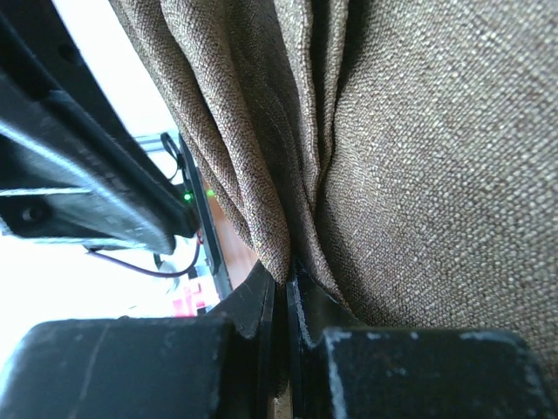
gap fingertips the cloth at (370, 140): 3 in
